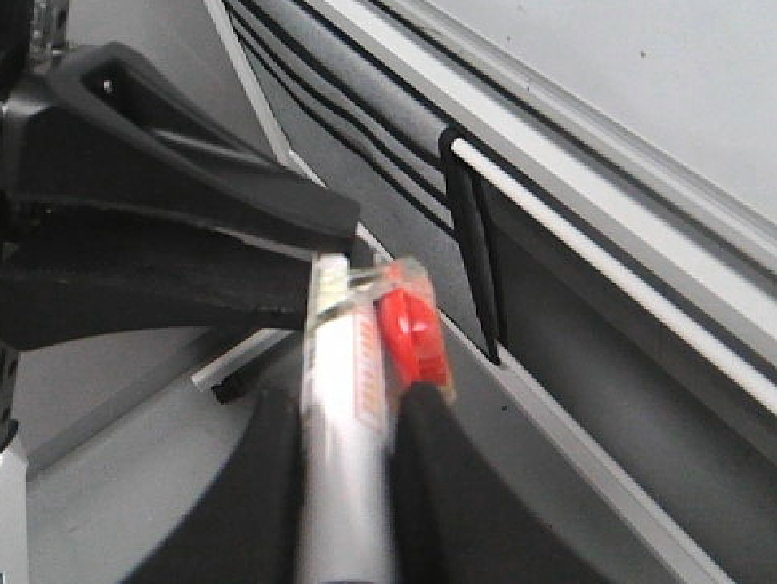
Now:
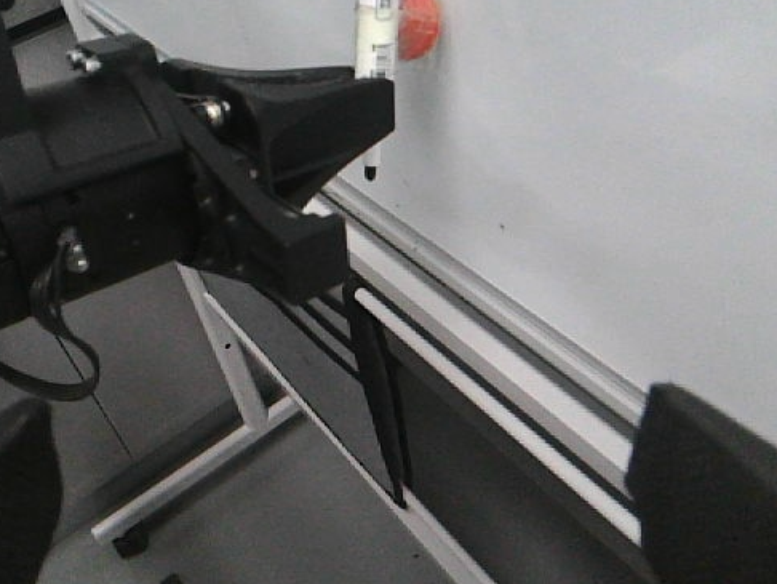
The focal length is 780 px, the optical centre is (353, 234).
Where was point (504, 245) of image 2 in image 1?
[641, 77]
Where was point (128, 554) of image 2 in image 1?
[226, 399]
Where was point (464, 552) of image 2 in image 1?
[561, 409]
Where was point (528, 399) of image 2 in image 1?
[655, 255]
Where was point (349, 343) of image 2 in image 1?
[444, 198]
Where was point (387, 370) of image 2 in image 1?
[485, 226]
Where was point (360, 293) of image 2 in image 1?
[458, 144]
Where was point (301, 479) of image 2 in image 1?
hidden
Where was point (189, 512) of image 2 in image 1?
[282, 363]
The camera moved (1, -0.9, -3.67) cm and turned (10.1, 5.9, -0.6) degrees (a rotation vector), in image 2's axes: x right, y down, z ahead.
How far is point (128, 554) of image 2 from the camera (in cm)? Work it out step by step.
Same point in image 1: (226, 399)
Lens distortion: small
Without the rotation = (226, 399) rotated by (-10.1, -5.9, 0.6) degrees = (129, 554)
Disparity in x = 129 - 128 = 1 px, too small to triangulate
Estimated depth ≈ 126.7 cm
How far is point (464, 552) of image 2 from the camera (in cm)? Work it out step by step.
Same point in image 1: (561, 409)
Lens distortion: small
Without the rotation = (561, 409) rotated by (-10.1, -5.9, 0.6) degrees = (483, 557)
Disparity in x = 483 - 464 = 19 px
Pixels from centre = 483 - 353 = 130 px
Depth = (focal length × move right - pixels from centre × move ahead) / disparity = (780 × 1 - 130 × (-3.67)) / 19 = (780 - (-477.1)) / 19 = 1257.1 / 19 = 66.2 cm
